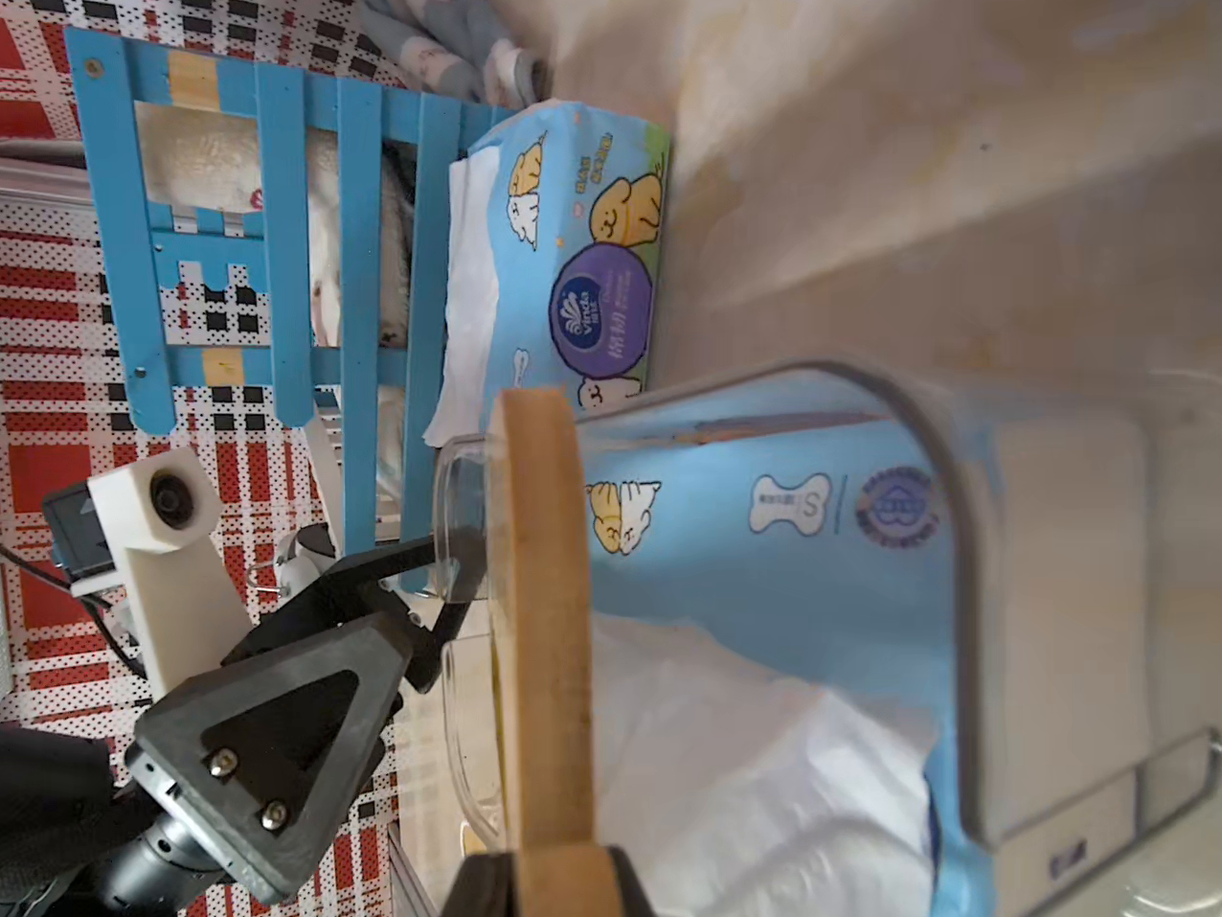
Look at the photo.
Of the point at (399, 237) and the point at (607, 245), the point at (399, 237) is higher.
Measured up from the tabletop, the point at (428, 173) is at 2.5 in.
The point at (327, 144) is 4.5 in above the tabletop.
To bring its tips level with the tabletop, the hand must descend 5.4 in.
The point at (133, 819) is 8.4 in above the tabletop.
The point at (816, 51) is 0.0 in above the tabletop.
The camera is 6.9 in above the tabletop.
